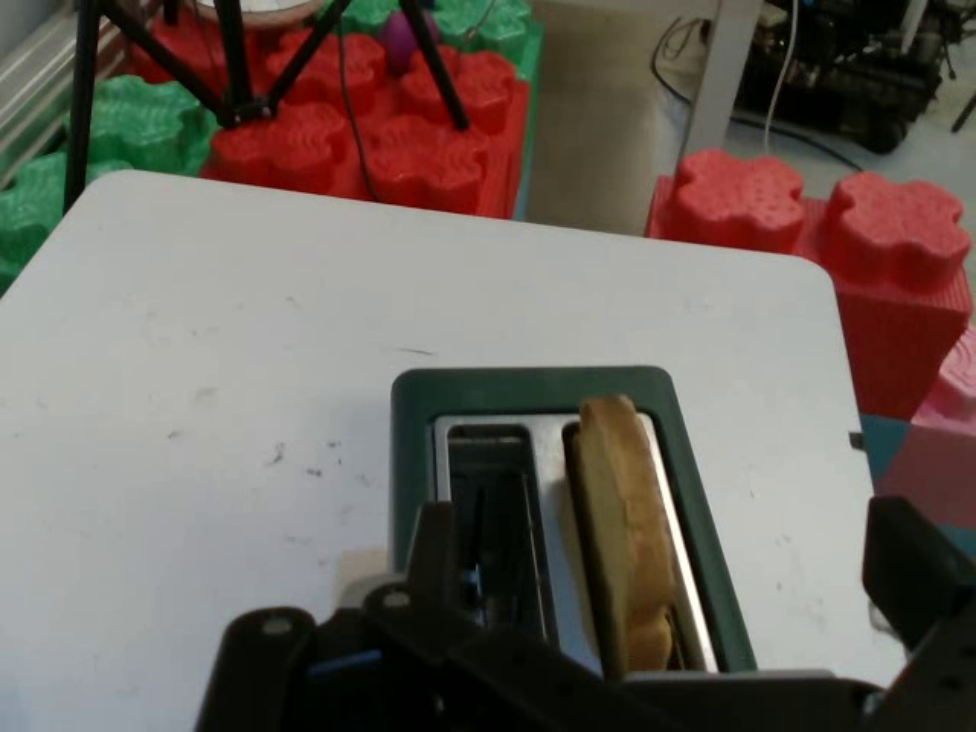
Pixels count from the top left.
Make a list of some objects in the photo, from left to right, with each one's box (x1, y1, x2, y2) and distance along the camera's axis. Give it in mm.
1. green plastic block: [0, 152, 131, 293], 834 mm
2. black tripod: [64, 0, 468, 212], 897 mm
3. green plastic block: [90, 75, 218, 175], 909 mm
4. red plastic block: [130, 9, 271, 95], 1004 mm
5. red plastic block: [209, 104, 348, 194], 878 mm
6. red plastic block: [265, 30, 386, 116], 984 mm
7. pink plastic block: [368, 114, 490, 214], 906 mm
8. purple ball: [378, 11, 439, 76], 1008 mm
9. pink plastic block: [401, 46, 517, 134], 989 mm
10. bread slice: [573, 396, 676, 680], 297 mm
11. red plastic block: [647, 174, 973, 421], 854 mm
12. pink plastic block: [663, 149, 804, 253], 873 mm
13. pink plastic block: [820, 172, 970, 293], 852 mm

